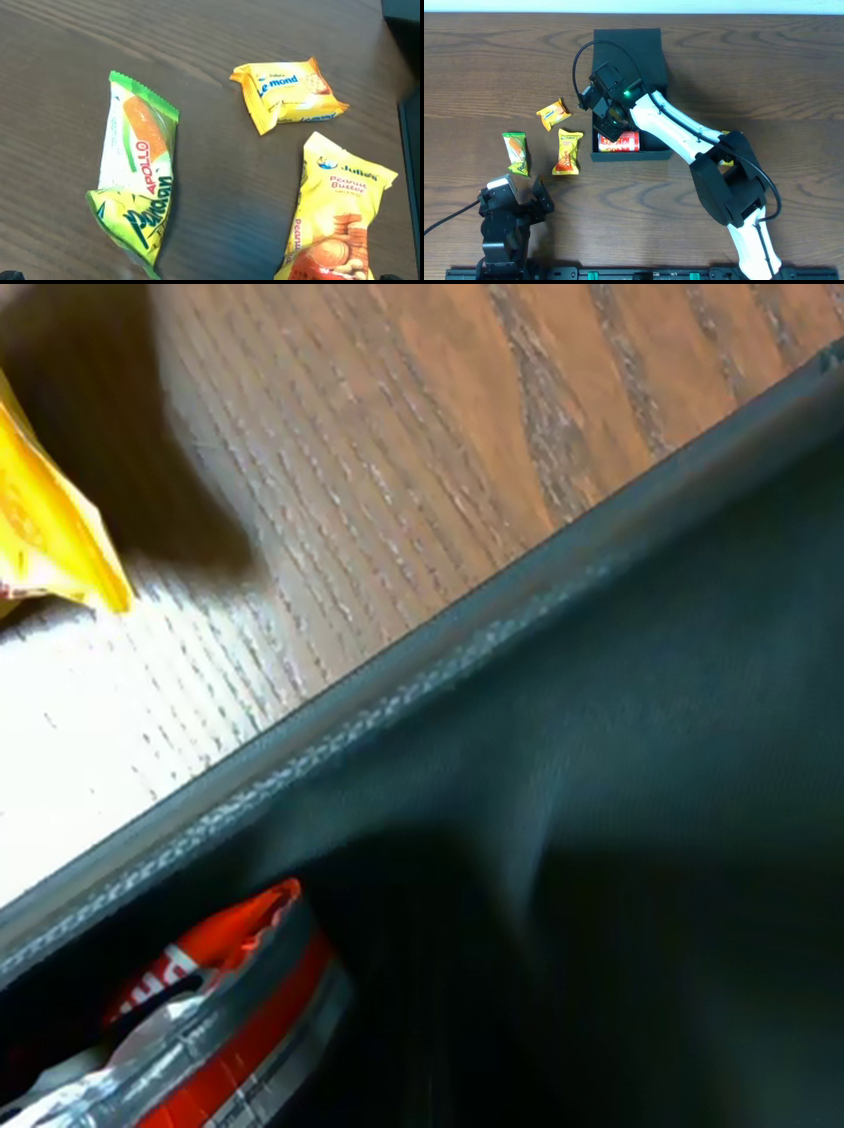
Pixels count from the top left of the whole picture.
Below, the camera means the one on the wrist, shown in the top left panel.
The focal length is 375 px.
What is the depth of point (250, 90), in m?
0.29
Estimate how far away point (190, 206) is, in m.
0.24
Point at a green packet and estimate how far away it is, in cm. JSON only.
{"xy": [134, 172], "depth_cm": 21.4}
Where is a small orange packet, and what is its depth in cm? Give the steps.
Position in the image: (289, 94)
Edge pixels: (282, 63), (296, 121)
Span in the image = sqrt((296 - 282)^2 + (121 - 63)^2) = 60 px
Real span: about 4.9 cm
Depth = focal length * real span / span in the image = 375 * 4.9 / 60 = 30.6 cm
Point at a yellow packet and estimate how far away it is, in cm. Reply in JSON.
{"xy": [336, 235], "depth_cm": 21.1}
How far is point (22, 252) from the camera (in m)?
0.20
